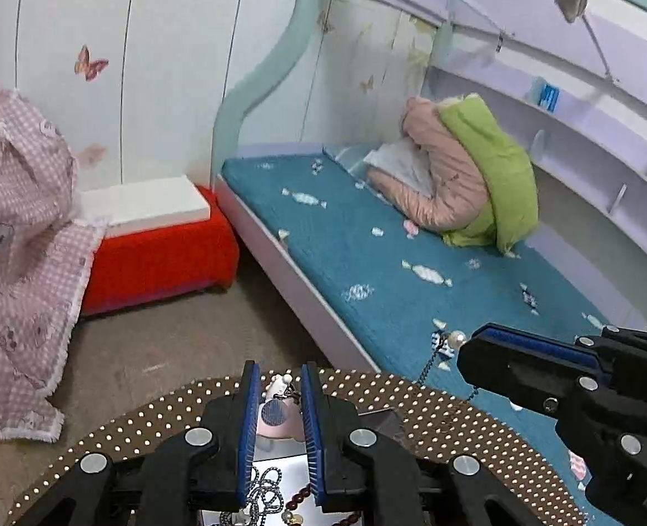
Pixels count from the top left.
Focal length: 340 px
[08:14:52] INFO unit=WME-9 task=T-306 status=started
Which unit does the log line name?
Unit WME-9

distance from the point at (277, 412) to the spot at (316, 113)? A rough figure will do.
155 centimetres

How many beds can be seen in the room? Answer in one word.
One

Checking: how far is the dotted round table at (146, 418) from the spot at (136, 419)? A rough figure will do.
1 centimetre

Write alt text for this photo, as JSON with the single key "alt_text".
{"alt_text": "Black gripper jaws over a brown polka-dot surface with jewellery, in front of a child's bed with a blue patterned sheet and a rolled green and pink blanket."}

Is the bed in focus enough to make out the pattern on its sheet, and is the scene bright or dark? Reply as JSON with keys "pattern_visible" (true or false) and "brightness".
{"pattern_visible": true, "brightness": "bright"}

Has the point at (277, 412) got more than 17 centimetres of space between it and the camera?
no

